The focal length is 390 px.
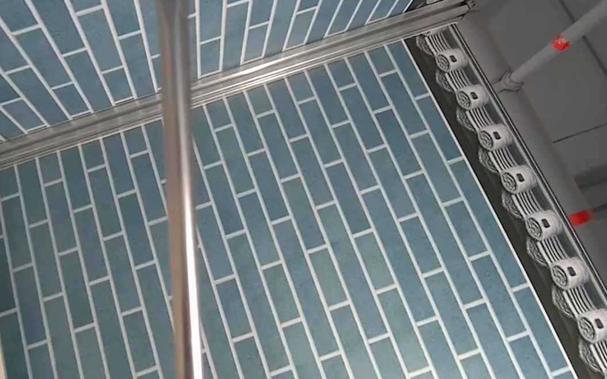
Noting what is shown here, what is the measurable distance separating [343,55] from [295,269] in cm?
39.5

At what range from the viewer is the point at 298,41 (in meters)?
0.741

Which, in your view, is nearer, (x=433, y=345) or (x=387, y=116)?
(x=433, y=345)

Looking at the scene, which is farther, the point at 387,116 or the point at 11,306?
the point at 387,116

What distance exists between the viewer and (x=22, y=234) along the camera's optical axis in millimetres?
573

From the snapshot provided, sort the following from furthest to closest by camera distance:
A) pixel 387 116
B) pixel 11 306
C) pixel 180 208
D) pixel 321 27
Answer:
pixel 387 116, pixel 321 27, pixel 11 306, pixel 180 208

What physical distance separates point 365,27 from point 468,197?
34.1 cm

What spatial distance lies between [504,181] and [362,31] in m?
0.353

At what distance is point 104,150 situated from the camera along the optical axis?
645 mm

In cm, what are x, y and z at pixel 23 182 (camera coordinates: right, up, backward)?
(-50.1, 1.2, -59.6)

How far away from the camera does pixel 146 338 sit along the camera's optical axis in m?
0.580

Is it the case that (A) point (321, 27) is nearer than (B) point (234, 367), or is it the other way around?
(B) point (234, 367)

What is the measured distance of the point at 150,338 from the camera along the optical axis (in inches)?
22.88

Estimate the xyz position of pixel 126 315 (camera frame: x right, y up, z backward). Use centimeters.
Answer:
(-28.9, -19.6, -58.1)

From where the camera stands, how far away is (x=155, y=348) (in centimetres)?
57.9

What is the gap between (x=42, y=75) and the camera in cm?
49.3

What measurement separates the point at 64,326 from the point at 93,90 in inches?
14.54

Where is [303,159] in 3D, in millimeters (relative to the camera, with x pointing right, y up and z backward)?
(-8, 48, -724)

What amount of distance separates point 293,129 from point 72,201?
0.420 metres

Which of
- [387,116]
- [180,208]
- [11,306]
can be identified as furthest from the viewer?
[387,116]

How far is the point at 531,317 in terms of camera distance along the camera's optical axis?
74.1cm

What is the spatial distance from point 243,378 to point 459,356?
34.4 cm

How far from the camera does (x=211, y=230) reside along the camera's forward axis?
2.128 feet
